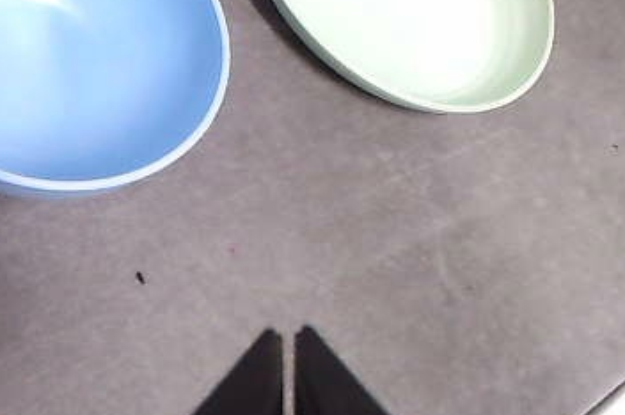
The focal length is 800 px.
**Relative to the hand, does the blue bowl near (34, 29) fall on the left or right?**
Easy: left.

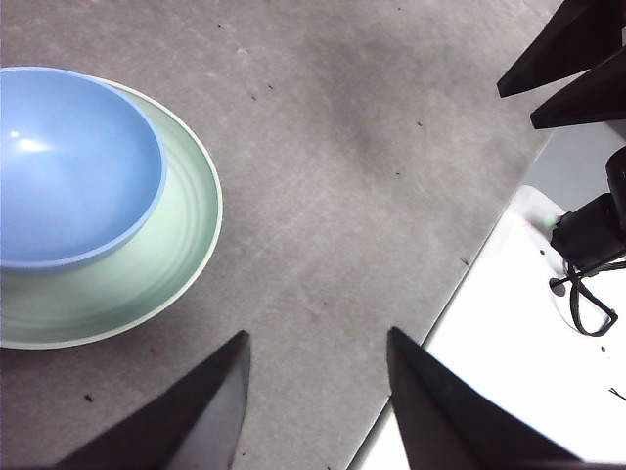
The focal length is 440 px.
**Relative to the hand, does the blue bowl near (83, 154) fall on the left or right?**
Easy: left.

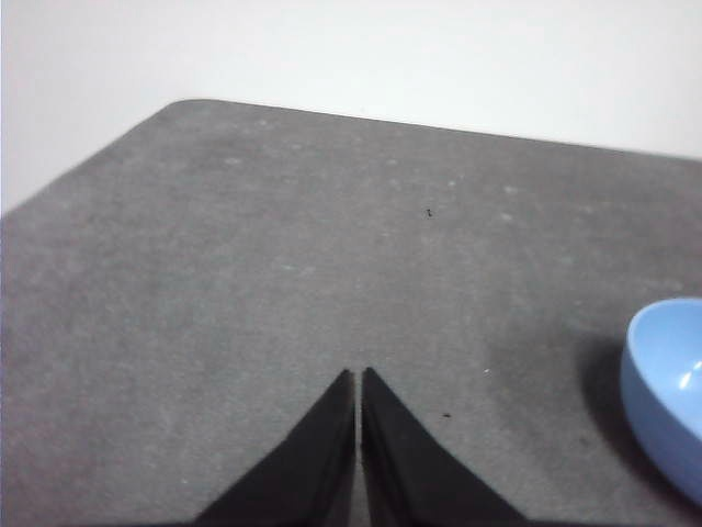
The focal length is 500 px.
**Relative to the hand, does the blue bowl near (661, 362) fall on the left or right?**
Easy: right.

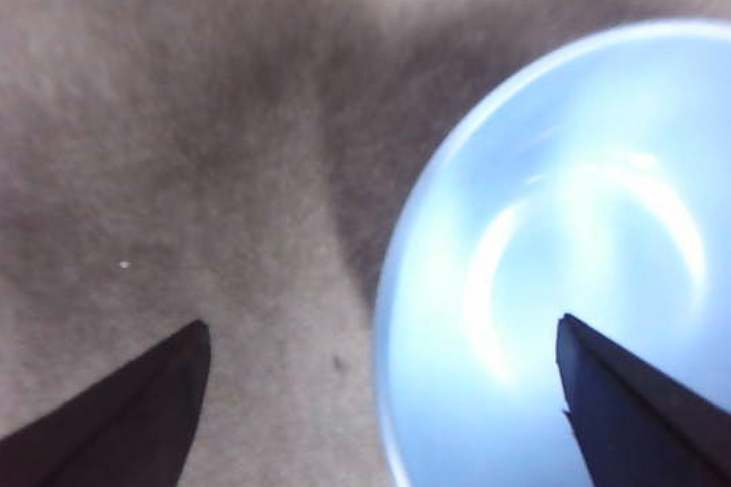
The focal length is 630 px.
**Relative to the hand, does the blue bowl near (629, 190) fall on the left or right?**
Easy: right.

